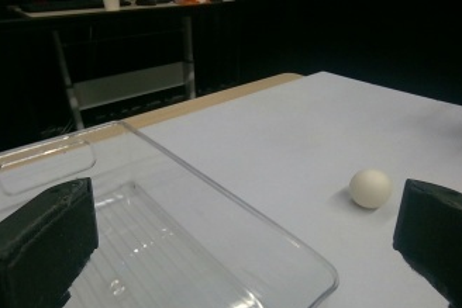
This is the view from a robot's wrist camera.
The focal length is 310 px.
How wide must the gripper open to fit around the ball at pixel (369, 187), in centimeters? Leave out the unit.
4.1
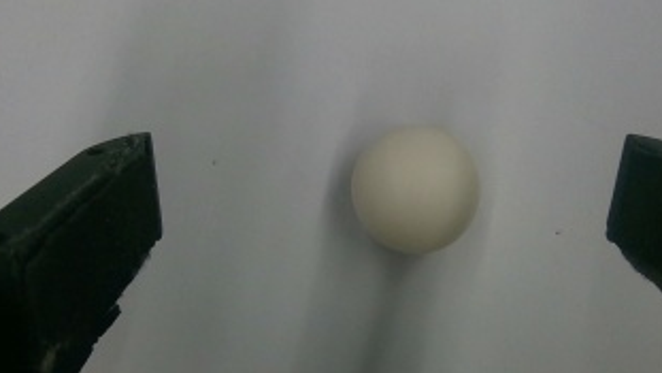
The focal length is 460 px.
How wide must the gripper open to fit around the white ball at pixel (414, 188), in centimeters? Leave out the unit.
4.0
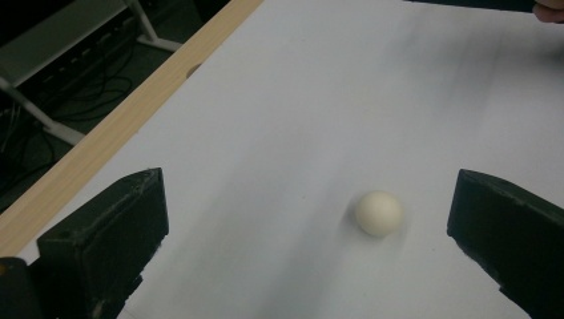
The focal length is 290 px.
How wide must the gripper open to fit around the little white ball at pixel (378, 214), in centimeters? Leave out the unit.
3.8
